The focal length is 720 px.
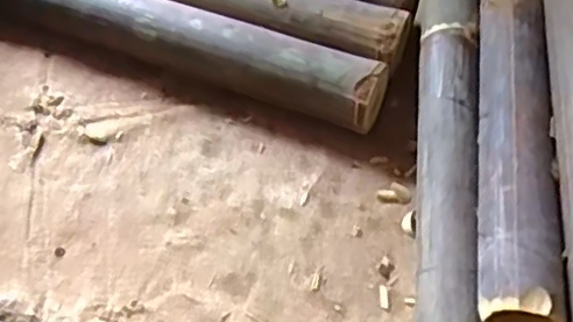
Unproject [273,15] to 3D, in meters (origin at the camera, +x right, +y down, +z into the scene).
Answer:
(-0.016, -0.163, 0.793)

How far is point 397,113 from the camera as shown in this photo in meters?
0.770

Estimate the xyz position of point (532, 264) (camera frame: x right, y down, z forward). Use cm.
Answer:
(18.1, 7.6, 55.7)

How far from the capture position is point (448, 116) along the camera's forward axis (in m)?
0.684

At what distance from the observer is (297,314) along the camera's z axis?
657 millimetres

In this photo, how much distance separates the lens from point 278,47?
0.743 metres

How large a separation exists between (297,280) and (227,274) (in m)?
0.065

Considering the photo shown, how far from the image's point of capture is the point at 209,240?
2.281ft

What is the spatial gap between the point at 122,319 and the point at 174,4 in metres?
0.357

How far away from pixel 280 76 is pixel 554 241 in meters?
0.309

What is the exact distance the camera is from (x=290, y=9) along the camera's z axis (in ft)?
2.572

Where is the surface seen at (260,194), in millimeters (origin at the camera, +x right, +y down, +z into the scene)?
(-27, 33, 725)

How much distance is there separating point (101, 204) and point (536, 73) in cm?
43.4

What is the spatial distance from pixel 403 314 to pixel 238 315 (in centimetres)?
14.6

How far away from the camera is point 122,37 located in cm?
80.1

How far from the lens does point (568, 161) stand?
2.002 ft

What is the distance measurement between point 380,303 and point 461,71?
234 millimetres

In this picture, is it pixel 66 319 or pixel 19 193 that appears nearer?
pixel 66 319

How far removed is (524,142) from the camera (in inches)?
24.44

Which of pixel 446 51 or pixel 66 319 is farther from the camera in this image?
pixel 446 51
